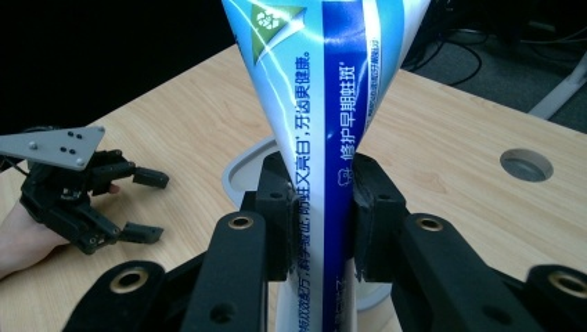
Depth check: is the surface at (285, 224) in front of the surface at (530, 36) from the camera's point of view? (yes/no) Yes
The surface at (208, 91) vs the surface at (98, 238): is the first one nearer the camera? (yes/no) No
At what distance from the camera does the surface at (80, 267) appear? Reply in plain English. Roughly 0.33 meters.
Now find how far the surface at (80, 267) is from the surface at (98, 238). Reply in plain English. My estimate is 0.08 meters.
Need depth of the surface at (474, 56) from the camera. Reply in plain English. 1.56 meters or so.
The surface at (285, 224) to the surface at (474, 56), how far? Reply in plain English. That's roughly 1.86 meters.
